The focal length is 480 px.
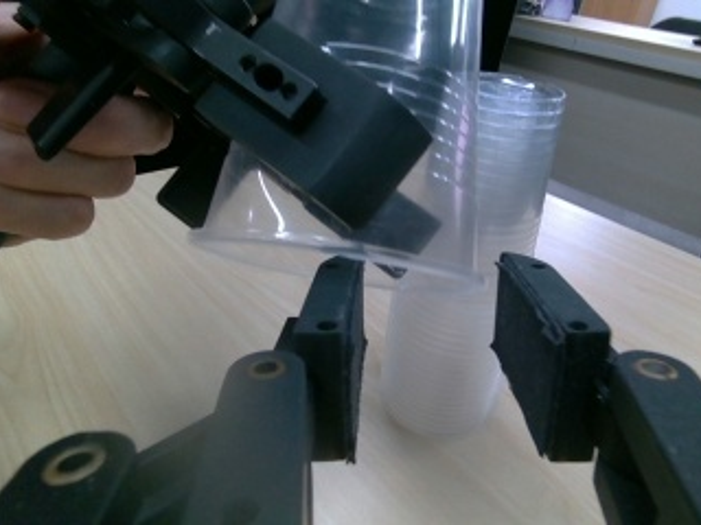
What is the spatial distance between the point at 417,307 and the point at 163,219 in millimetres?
309

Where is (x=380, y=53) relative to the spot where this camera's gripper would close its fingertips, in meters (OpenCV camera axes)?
(-0.011, -0.057, 0.004)

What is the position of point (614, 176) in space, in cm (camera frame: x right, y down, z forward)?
(86.2, -28.3, 148.3)

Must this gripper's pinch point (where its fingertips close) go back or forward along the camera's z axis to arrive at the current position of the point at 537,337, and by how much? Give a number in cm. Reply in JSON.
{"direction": "back", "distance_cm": 3.2}

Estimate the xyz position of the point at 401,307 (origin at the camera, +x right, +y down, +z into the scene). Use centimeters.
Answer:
(2.6, 2.3, 23.9)

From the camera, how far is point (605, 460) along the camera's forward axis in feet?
0.234

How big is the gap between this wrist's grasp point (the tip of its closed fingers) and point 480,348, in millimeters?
131

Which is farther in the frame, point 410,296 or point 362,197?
point 410,296

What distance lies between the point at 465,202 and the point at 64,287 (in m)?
0.342

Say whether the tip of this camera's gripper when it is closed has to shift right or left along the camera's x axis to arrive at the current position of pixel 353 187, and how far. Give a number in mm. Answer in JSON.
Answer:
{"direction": "left", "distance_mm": 17}

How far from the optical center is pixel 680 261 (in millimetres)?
442

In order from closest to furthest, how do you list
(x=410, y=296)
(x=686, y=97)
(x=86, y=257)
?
(x=410, y=296), (x=86, y=257), (x=686, y=97)

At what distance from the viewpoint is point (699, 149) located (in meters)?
1.266

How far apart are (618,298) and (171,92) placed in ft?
1.228

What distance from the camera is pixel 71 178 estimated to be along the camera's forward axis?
0.155 meters

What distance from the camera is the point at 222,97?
0.094 meters

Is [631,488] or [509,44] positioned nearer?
[631,488]

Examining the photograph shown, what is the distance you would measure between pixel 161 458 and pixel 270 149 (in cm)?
4.7

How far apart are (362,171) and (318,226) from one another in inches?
1.16

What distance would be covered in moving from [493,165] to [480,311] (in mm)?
68

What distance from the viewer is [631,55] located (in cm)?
134.6

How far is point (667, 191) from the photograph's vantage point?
1363 millimetres

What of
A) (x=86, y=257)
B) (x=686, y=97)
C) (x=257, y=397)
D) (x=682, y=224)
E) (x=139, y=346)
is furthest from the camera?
(x=682, y=224)

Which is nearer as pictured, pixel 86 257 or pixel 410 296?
pixel 410 296

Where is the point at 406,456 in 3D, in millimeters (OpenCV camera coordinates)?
(31, 105, 255)

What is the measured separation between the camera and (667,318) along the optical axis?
364mm

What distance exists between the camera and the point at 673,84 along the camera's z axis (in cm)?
127.7
